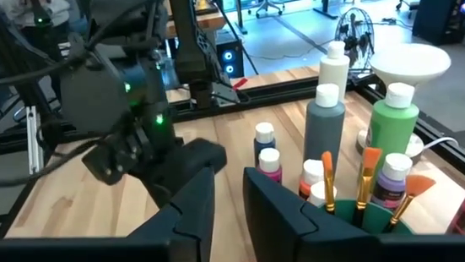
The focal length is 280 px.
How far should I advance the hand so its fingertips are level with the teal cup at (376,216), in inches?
roughly 4.5 in
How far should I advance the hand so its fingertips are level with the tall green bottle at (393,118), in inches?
roughly 8.8 in
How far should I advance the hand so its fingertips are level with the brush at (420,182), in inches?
roughly 3.9 in
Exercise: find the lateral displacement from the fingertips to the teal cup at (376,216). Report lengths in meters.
right by 0.146 m
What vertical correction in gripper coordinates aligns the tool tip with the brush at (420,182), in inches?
down by 2.3 in
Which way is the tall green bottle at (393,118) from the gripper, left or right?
right
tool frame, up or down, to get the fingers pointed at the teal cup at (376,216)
down
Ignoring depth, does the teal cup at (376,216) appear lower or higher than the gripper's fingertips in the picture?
lower
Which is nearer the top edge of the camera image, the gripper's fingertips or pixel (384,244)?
the gripper's fingertips
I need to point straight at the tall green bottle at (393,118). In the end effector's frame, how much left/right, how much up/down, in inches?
right by 8.5 in, down by 1.7 in
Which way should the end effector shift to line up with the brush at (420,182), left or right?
right
